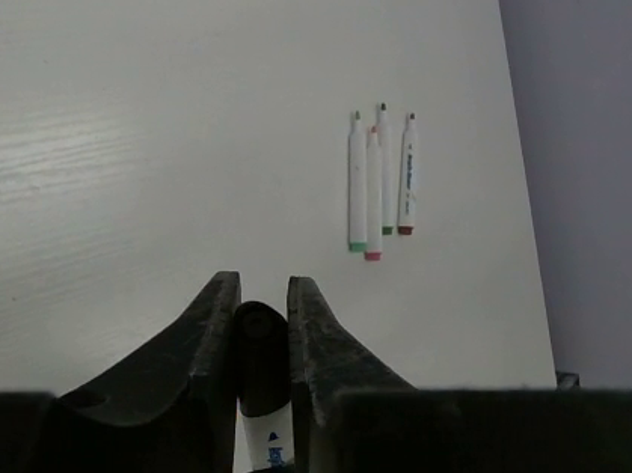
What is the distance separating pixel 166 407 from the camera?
0.218ft

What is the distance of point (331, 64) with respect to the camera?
45.7cm

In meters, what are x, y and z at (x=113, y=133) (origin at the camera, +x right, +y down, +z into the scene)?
(-0.110, -0.056, 0.314)

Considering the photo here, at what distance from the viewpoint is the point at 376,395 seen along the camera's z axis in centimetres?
3.5

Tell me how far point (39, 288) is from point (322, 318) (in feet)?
0.719

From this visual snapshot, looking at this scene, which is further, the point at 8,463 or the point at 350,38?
the point at 350,38

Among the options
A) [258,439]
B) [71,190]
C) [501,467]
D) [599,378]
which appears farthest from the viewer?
[599,378]

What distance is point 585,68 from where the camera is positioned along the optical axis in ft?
2.299

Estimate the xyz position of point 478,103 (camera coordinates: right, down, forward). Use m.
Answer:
(0.177, -0.146, 0.647)

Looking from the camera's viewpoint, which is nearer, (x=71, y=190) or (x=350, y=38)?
(x=71, y=190)

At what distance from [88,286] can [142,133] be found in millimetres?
91

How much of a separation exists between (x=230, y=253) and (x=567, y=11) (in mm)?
551

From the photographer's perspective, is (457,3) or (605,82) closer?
(457,3)

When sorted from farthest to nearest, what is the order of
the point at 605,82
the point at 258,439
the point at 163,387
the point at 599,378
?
the point at 599,378 → the point at 605,82 → the point at 258,439 → the point at 163,387

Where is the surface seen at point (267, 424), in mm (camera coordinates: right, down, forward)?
(-12, 45, 141)

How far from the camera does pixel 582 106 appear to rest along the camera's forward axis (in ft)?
2.342

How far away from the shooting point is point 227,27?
0.378m

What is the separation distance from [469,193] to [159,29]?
384 mm

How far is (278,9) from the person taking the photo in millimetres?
415

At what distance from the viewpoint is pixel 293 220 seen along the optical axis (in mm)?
419

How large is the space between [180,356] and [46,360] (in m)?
0.225

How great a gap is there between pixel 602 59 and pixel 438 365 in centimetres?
41.3

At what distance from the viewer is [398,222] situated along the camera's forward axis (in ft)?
1.687
